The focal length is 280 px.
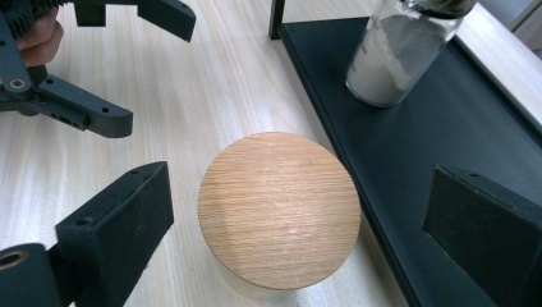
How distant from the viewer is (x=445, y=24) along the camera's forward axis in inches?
10.68

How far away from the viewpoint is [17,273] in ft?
0.165

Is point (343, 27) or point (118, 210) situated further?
point (343, 27)

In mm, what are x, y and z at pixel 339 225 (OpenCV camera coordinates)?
(48, 50, 194)

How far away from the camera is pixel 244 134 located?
0.326 m

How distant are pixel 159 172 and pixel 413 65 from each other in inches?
12.46

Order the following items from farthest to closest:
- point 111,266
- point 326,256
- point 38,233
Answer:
point 38,233 > point 326,256 > point 111,266

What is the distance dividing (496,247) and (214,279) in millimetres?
227

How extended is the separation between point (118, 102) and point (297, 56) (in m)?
0.239

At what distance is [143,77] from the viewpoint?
0.354 meters

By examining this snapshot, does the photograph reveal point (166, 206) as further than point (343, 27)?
No

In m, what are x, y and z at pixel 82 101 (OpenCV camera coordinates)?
(-0.135, -0.037, 0.198)

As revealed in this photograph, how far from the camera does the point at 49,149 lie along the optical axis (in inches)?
11.65

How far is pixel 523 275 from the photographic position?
6.7cm

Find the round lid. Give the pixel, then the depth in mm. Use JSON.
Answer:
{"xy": [279, 209], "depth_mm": 198}

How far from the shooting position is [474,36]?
480mm

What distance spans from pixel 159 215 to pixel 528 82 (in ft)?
1.882

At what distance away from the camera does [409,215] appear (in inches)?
11.45
